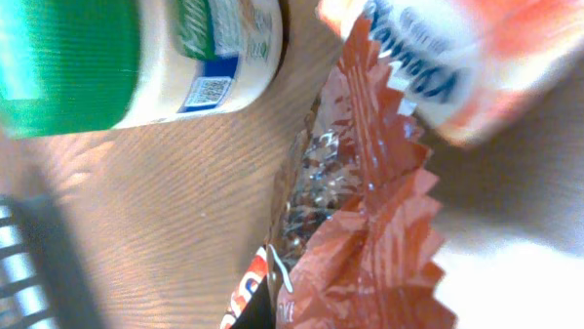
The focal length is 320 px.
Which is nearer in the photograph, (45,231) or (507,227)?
(507,227)

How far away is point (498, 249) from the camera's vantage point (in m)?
0.097

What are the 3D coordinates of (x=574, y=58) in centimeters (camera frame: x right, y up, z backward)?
(7.0, 2.6, -7.6)

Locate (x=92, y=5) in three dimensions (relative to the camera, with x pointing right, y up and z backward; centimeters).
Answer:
(-4.5, 3.5, -7.1)

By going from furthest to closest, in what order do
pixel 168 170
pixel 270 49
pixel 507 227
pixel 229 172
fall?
pixel 168 170 > pixel 229 172 > pixel 270 49 > pixel 507 227

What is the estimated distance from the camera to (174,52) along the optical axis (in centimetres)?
8.7

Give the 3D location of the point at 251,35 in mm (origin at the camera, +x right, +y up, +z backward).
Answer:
(-14, 44, -108)

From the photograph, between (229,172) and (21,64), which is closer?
(21,64)

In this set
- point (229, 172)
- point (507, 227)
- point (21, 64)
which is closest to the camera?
point (21, 64)

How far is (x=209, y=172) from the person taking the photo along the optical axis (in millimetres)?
178

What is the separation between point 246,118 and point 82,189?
251 millimetres

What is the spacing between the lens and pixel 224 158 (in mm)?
167

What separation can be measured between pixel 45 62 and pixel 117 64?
14 millimetres

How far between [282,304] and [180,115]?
0.075 m

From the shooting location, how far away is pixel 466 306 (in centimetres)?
10.8

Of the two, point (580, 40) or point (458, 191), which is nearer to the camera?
point (580, 40)

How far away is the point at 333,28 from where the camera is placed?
0.110 metres

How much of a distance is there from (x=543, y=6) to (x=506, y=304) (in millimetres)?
87

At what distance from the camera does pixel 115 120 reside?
3.65 inches

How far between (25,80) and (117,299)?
32.6 centimetres

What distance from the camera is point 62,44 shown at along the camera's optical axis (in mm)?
70

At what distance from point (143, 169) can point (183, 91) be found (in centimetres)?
14.7

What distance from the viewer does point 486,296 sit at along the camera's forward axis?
0.103 meters
